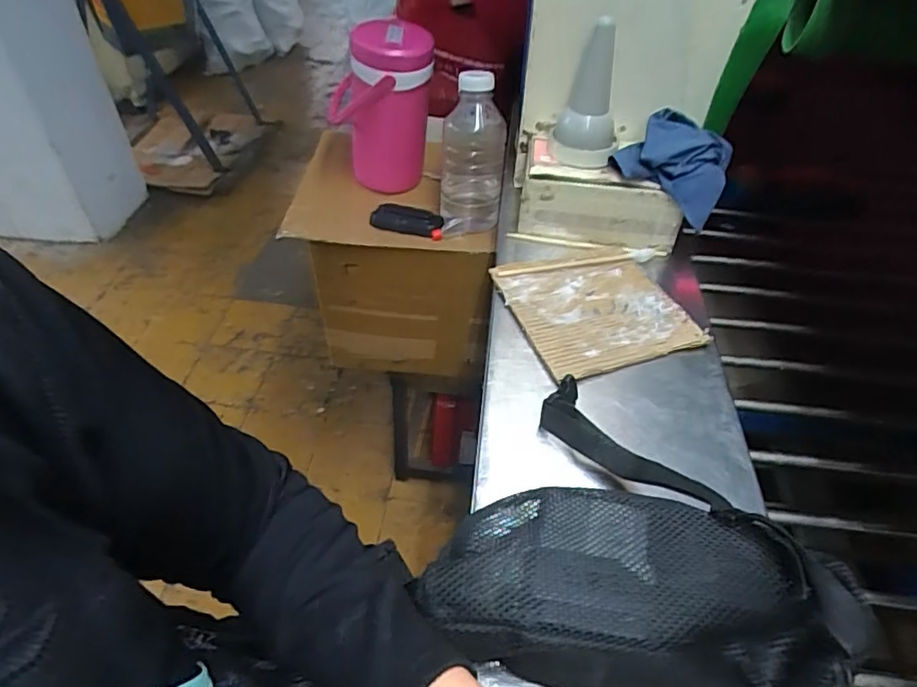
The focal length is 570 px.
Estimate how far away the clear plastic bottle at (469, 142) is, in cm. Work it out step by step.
Edges: (475, 70), (469, 234)
Actual span ≈ 23.8 cm
Apparent span = √((475 − 469)² + (234 − 70)²) = 164 px
Distance from the camera = focal length × actual span / apparent span = 570 × 23.8 / 164 = 82.7 cm
